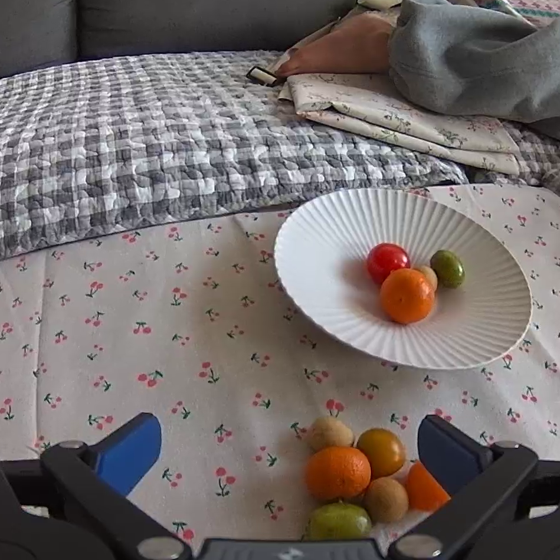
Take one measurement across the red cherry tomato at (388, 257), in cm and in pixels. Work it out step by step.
True size ≈ 3.6 cm
Opposite edges: (368, 271), (403, 249)
Size in pixels = √((403 - 368)² + (271 - 249)²) = 41 px
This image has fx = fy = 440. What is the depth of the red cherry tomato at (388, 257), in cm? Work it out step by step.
Distance from the camera = focal length · true size / size in pixels = 440 · 3.6 / 41 = 38.6 cm
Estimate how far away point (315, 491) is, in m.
0.24
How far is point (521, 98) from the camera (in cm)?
49.8
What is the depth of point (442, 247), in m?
0.39
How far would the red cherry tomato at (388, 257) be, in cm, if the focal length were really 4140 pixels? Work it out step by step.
Distance from the camera = focal length · true size / size in pixels = 4140 · 3.6 / 41 = 363.5 cm
